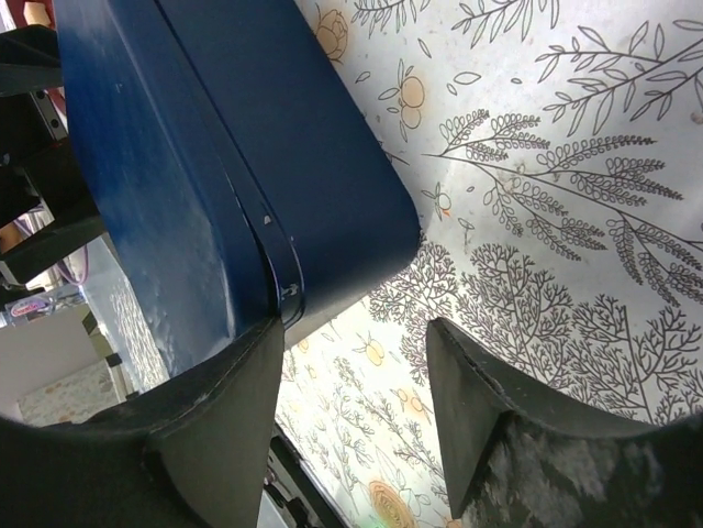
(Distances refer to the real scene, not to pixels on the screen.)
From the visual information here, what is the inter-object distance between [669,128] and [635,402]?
0.07 meters

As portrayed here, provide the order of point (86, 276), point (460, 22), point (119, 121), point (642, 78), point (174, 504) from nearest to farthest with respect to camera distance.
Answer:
point (174, 504), point (642, 78), point (460, 22), point (119, 121), point (86, 276)

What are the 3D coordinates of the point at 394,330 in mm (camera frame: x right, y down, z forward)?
(19, 29, 204)

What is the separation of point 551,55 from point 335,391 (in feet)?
0.67

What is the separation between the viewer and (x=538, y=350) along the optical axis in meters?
0.15

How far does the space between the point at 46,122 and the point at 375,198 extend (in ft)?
0.89

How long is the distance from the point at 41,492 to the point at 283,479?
353mm

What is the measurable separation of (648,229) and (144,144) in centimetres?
16.1

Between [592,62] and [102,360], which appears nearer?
[592,62]

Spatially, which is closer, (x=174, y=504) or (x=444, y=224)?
(x=174, y=504)

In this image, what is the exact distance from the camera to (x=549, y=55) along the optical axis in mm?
116

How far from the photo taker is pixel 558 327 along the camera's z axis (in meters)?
0.14

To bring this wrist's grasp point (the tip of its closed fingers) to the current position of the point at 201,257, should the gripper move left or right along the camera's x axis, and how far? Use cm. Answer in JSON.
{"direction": "left", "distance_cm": 5.0}

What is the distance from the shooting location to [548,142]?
12.4 centimetres

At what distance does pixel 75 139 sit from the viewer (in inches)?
10.55

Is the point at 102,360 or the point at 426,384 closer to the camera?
the point at 426,384

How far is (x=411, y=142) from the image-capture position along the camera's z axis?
0.531 feet

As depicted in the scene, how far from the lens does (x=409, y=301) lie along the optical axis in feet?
0.63

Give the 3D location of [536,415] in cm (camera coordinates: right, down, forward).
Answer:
(2.9, 2.3, 7.3)

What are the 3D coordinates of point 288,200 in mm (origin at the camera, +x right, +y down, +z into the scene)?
(-20, -20, 150)

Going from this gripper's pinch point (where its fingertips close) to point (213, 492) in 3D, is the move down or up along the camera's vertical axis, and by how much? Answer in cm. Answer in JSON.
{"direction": "down", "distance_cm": 1.8}

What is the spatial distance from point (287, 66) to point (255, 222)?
0.06 meters

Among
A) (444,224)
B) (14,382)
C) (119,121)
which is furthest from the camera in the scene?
(14,382)

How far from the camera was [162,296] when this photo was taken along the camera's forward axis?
0.22 metres

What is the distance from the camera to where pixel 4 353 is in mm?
2330

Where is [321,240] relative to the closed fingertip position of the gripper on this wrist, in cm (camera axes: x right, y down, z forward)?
(-1.0, -2.7, 0.0)

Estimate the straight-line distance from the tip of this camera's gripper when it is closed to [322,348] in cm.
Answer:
11.8
